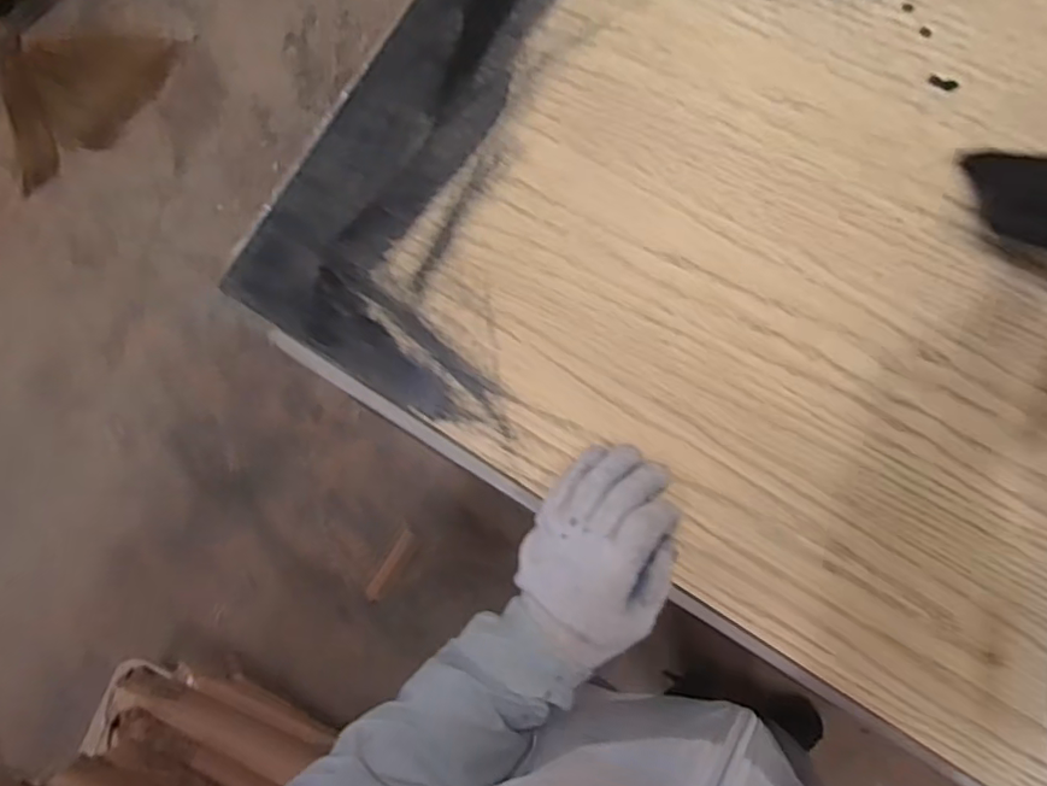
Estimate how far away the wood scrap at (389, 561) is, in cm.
150.1
